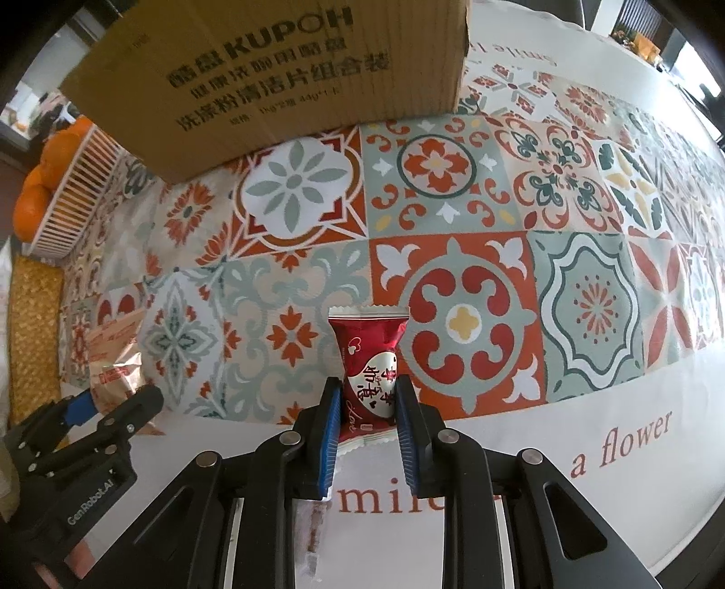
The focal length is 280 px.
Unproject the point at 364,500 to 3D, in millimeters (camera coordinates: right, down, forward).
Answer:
(-1, 105, 130)

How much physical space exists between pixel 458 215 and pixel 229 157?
167 millimetres

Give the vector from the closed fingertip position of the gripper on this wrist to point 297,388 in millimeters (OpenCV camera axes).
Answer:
(-38, 5, 15)

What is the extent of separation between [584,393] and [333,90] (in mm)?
231

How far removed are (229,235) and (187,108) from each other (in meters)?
0.093

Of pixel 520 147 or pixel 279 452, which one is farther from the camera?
pixel 520 147

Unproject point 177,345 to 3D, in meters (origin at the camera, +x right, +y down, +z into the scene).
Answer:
(-0.129, 0.022, 0.158)

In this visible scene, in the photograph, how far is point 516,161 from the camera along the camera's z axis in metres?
0.147

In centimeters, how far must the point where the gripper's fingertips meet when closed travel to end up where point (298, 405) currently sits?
4.3

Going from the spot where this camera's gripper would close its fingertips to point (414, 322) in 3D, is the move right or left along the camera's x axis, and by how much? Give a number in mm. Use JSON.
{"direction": "right", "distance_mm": 23}

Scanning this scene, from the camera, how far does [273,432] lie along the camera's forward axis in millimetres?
142

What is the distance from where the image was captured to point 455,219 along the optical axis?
0.147 metres

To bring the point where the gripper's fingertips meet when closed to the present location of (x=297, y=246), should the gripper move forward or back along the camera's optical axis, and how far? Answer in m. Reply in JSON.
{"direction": "forward", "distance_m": 0.027}

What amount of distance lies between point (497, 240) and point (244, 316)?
15.2cm

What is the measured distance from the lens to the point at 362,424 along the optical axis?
10.3 centimetres

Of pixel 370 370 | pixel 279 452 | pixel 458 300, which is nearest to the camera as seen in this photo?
pixel 279 452

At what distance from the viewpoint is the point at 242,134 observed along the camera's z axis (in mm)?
146

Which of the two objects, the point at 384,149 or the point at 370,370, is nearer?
the point at 370,370

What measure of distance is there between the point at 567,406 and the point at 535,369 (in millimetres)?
33

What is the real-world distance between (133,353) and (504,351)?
0.217 m

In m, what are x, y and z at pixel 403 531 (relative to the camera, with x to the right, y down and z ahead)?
(0.021, 0.127, 0.124)

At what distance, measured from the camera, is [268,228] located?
0.527 ft

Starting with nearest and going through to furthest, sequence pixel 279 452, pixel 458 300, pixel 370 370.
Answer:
pixel 279 452
pixel 370 370
pixel 458 300

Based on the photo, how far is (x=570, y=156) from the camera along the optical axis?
0.143 m

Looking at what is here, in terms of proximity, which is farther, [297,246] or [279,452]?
[297,246]

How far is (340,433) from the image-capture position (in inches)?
4.04

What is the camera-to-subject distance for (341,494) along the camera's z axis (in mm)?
132
